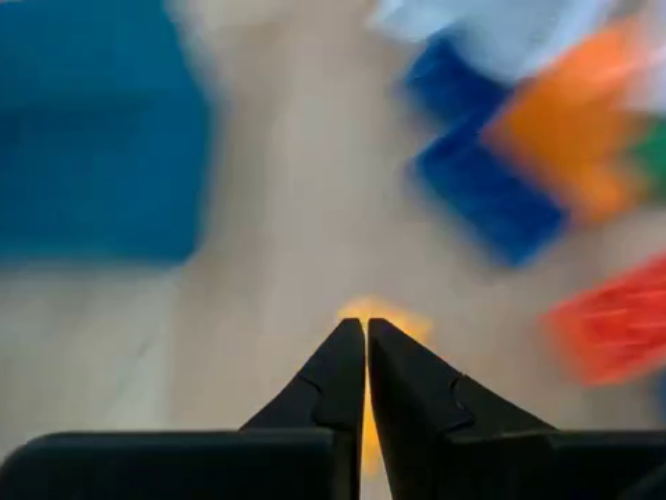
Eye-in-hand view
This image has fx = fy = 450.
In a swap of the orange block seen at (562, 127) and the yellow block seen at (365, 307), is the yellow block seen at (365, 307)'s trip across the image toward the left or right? Right
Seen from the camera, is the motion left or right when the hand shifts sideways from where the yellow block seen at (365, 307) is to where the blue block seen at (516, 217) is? Right
